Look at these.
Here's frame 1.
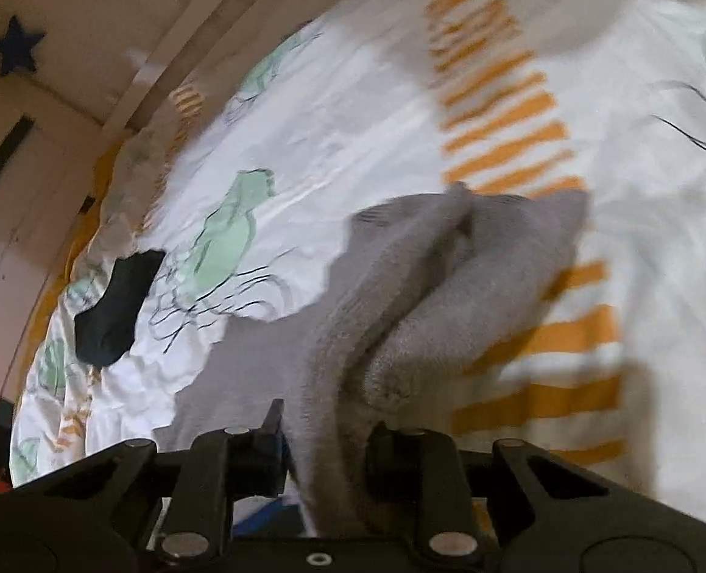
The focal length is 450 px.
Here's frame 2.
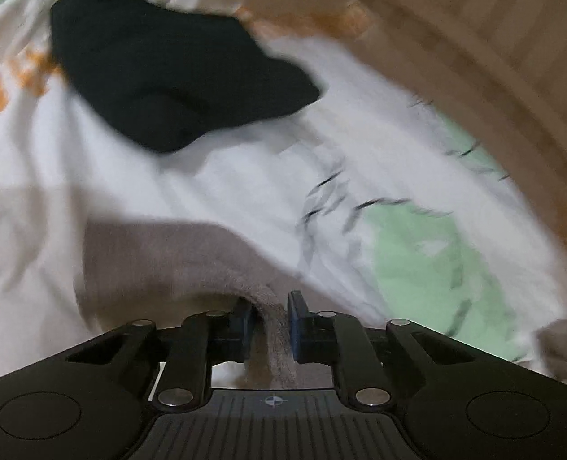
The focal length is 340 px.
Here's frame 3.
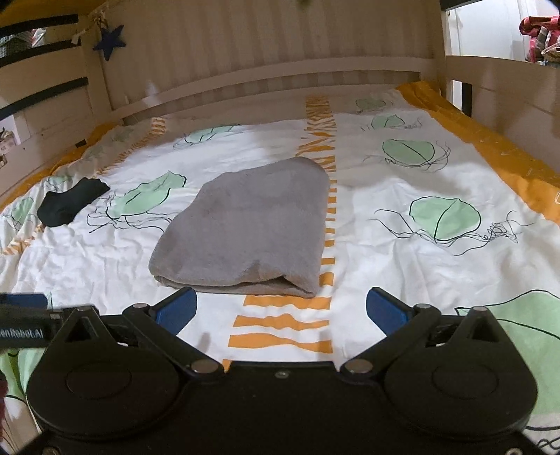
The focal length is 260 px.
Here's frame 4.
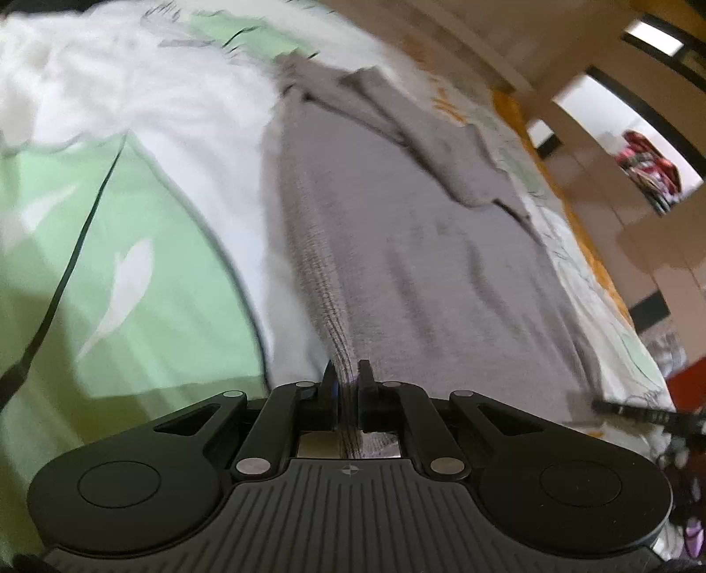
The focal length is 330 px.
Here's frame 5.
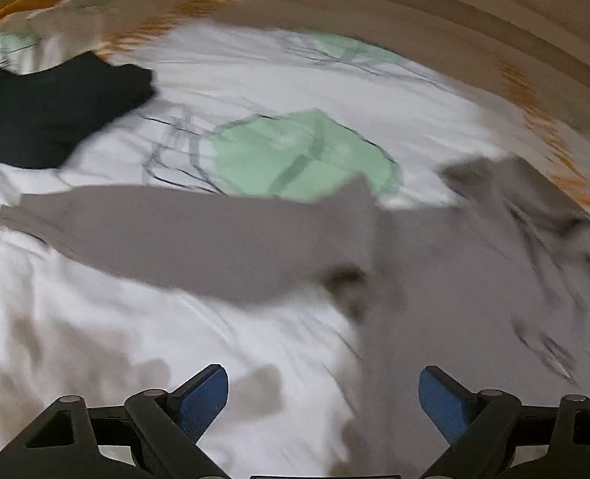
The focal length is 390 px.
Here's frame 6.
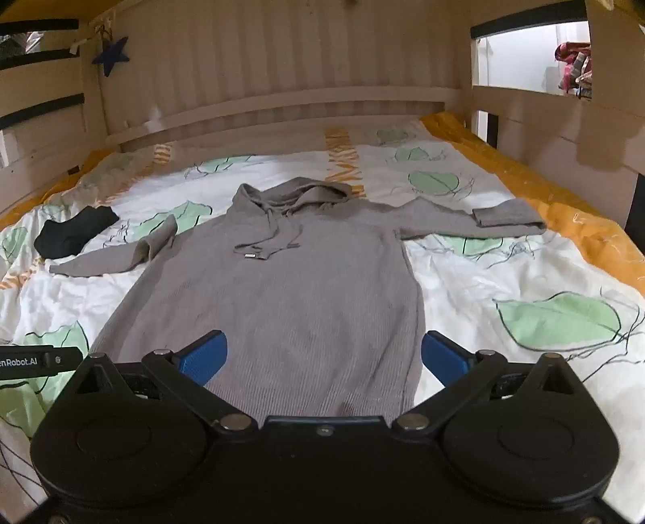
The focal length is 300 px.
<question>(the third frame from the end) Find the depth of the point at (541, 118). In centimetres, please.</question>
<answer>99.3cm</answer>
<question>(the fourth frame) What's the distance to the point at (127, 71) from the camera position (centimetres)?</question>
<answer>17.4cm</answer>
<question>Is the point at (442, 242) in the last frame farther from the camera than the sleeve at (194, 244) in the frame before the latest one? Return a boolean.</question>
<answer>True</answer>
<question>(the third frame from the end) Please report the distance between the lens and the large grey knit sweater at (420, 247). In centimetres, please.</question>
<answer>22.9cm</answer>
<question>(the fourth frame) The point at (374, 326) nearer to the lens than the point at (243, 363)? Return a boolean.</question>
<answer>False</answer>
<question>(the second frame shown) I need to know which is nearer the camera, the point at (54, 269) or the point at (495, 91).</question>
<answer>The point at (54, 269)</answer>
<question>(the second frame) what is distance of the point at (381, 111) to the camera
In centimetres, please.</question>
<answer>49.0cm</answer>
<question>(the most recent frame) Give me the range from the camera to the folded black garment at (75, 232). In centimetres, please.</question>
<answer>58.1cm</answer>
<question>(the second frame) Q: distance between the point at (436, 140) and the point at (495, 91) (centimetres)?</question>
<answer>50.4cm</answer>
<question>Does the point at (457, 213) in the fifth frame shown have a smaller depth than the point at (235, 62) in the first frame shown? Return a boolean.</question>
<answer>True</answer>
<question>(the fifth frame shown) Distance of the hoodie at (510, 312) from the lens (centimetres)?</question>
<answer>29.9cm</answer>
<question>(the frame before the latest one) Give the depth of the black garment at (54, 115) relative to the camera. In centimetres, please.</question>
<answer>36.9cm</answer>
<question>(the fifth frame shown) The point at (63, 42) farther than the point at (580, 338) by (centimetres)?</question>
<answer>26.8cm</answer>
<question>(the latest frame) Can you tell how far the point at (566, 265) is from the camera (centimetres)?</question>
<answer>27.8cm</answer>
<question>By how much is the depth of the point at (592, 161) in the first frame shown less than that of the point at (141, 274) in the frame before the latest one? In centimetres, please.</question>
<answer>6.3cm</answer>
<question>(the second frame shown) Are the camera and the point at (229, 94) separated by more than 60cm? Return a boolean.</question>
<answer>False</answer>
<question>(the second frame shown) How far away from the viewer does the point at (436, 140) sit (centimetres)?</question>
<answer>54.3cm</answer>
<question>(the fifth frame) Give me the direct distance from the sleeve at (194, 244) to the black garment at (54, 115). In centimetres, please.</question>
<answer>26.3cm</answer>
